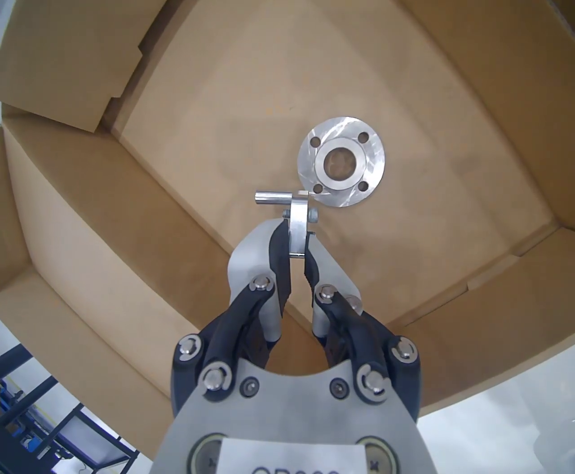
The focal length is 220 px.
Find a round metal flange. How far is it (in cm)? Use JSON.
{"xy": [341, 162], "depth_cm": 14.8}
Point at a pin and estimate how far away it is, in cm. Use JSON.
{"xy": [293, 212], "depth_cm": 12.7}
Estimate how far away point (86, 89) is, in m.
0.14
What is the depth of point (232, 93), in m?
0.15
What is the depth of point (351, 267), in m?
0.17
